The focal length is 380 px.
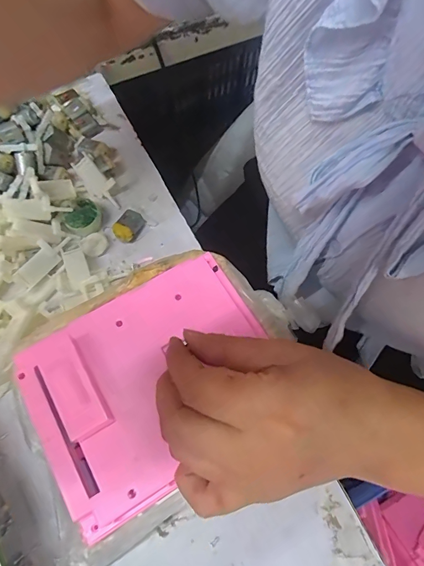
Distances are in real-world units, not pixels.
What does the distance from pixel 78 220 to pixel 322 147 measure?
0.717 feet

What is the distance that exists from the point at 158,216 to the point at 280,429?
251 mm

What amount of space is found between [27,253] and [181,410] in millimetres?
218

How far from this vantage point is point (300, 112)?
23.6 centimetres

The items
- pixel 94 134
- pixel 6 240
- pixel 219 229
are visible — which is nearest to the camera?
pixel 6 240

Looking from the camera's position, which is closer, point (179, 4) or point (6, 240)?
point (179, 4)

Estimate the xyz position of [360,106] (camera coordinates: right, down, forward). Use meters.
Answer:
(0.083, -0.098, 0.209)

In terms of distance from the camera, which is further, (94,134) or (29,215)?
(94,134)

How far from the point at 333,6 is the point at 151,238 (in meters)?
0.223

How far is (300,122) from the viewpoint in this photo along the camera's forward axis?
0.239 m

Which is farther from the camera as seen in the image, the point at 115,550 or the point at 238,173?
the point at 238,173

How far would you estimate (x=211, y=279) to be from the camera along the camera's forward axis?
282mm

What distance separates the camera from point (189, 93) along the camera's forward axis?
38.09 inches

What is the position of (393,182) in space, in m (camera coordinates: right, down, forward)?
(0.105, -0.058, 0.218)

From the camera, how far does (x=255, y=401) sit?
0.164 meters

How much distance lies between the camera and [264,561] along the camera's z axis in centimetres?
25.8

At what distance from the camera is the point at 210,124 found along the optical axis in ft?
3.364

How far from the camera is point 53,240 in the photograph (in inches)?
12.91

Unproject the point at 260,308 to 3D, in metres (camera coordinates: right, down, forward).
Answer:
(0.038, 0.020, 0.293)

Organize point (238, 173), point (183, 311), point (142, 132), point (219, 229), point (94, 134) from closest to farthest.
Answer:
1. point (183, 311)
2. point (94, 134)
3. point (219, 229)
4. point (238, 173)
5. point (142, 132)

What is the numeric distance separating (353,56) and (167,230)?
0.206m

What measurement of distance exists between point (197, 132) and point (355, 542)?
97.5 cm

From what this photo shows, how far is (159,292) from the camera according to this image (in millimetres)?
271
